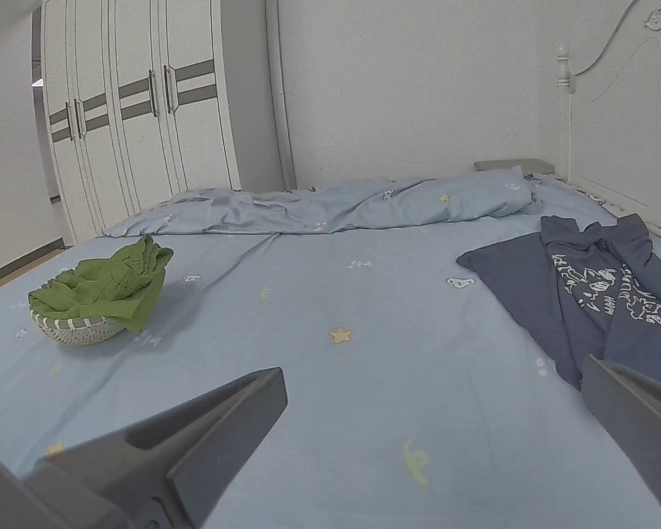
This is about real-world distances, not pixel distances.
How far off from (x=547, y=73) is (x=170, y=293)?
181.8 centimetres

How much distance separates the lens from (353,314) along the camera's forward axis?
0.536 meters

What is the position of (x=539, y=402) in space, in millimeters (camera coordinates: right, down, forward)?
(214, 160, 291)

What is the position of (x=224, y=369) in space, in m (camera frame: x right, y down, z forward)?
(-0.152, 0.147, 0.463)

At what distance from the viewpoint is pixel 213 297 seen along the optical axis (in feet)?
2.190

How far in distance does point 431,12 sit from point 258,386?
78.82 inches

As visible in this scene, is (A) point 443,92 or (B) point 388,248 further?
(A) point 443,92

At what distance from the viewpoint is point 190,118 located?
4.991ft

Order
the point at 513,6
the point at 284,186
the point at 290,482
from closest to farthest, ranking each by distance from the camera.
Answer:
the point at 290,482 → the point at 513,6 → the point at 284,186

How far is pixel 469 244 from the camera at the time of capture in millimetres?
688

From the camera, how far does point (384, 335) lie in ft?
1.544

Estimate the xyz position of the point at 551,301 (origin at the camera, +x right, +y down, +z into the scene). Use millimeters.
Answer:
(340, 69, 429)

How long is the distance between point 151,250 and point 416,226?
25.20 inches

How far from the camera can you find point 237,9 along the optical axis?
137.1cm

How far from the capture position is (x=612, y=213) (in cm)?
66.5

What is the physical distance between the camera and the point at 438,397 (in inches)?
13.60

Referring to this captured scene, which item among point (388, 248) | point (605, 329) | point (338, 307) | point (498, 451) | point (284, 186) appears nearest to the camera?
point (498, 451)

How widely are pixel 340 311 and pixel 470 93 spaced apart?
1609 millimetres

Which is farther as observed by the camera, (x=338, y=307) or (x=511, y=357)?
(x=338, y=307)

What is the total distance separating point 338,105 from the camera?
177.7 cm

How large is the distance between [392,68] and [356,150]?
1.740 feet

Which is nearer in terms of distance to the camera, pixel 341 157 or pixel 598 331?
pixel 598 331

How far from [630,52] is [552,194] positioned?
0.528 metres
